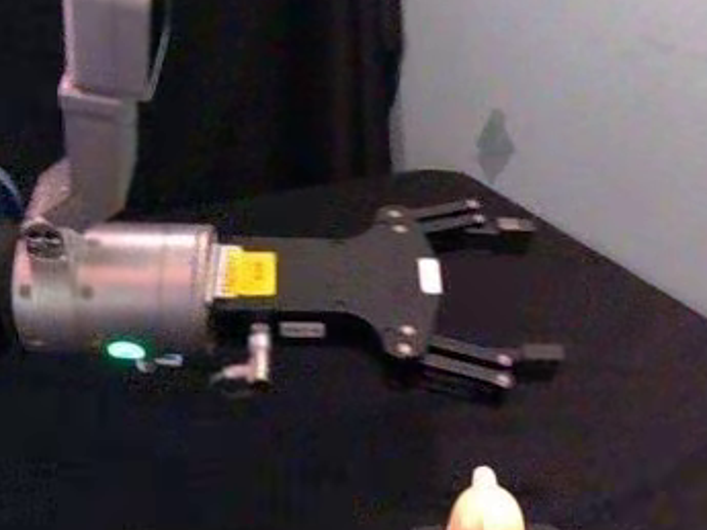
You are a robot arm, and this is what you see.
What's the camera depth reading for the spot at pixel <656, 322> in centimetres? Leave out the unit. 56.1
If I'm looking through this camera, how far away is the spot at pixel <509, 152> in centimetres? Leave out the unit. 78.2
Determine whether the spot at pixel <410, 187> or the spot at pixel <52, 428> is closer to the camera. spot at pixel <52, 428>
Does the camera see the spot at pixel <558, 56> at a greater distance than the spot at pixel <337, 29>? No.
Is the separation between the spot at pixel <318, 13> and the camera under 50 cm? No.
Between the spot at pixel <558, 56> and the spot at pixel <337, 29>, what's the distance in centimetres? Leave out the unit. 31.9
